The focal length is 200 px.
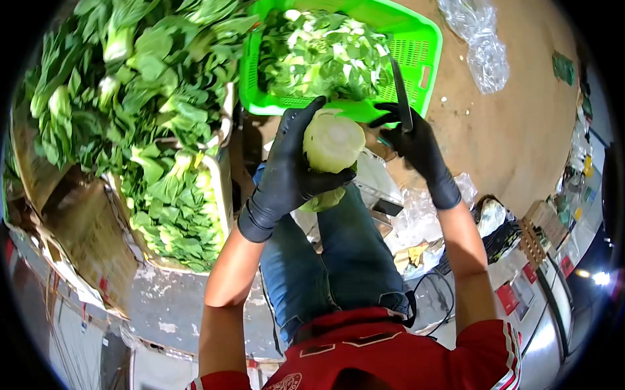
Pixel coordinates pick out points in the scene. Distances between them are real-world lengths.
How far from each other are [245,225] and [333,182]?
0.390ft

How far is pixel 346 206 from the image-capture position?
1.821 feet

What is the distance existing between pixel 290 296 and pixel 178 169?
1.407 ft

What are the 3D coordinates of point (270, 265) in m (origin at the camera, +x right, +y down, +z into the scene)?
(-0.112, 0.192, 0.516)

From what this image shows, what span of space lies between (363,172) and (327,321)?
671 millimetres

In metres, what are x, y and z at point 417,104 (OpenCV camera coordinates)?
(0.417, -0.357, 0.667)

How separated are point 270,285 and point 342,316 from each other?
23.4 cm

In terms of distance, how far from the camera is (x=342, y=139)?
0.595 feet

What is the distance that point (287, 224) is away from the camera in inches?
25.73

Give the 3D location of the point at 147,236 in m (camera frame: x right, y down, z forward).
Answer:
(-0.734, 0.187, 0.672)

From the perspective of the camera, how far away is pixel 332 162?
0.181 m

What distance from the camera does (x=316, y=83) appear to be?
705mm

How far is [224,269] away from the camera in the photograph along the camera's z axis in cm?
25.4

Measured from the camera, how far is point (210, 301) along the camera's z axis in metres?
0.258

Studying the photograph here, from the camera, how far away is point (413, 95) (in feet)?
2.375

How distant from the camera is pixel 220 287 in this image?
0.255 meters
